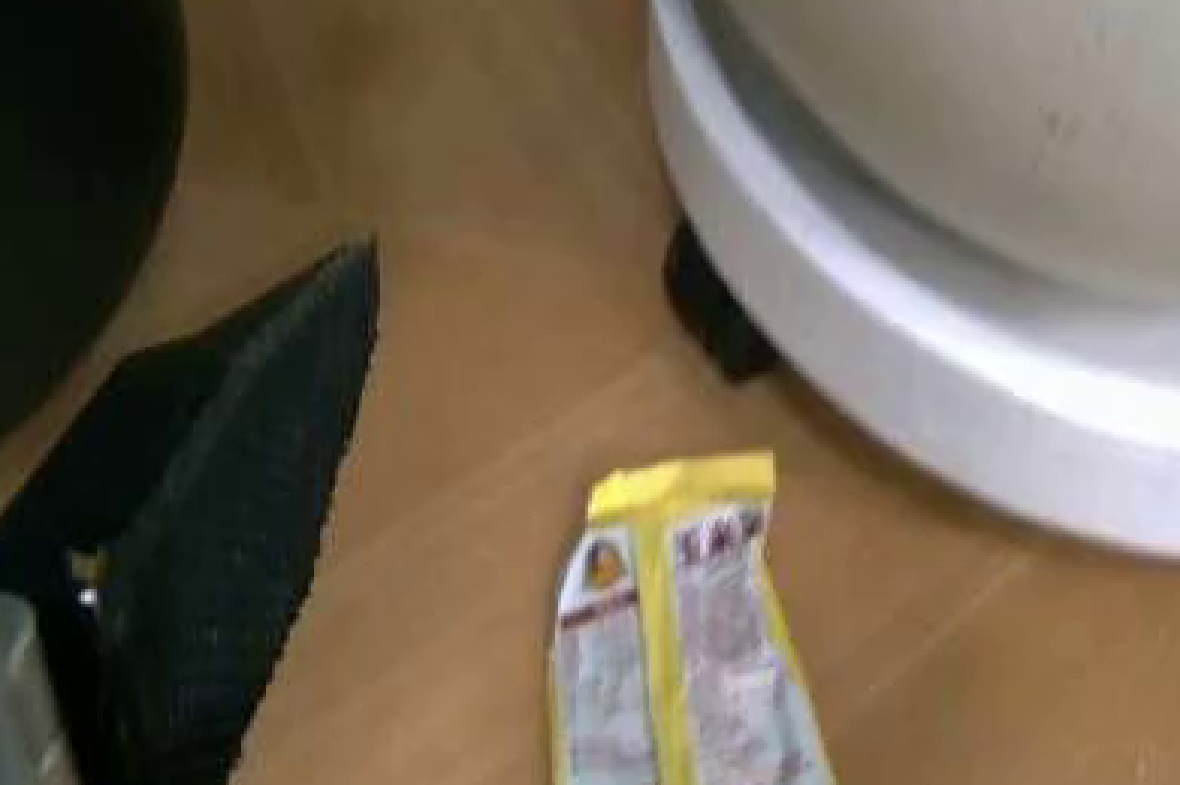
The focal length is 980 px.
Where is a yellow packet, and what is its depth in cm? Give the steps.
Location: (677, 590)
Endpoints: (552, 700), (797, 665)
Apparent span = √((797 − 552)² + (700 − 665)²) = 247 px
Physical span ≈ 10.0 cm
Distance from the camera = focal length × physical span ÷ apparent span = 980 × 10.0 ÷ 247 = 39.7 cm
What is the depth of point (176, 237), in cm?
54.8
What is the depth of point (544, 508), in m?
0.462
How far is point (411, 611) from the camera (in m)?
0.440
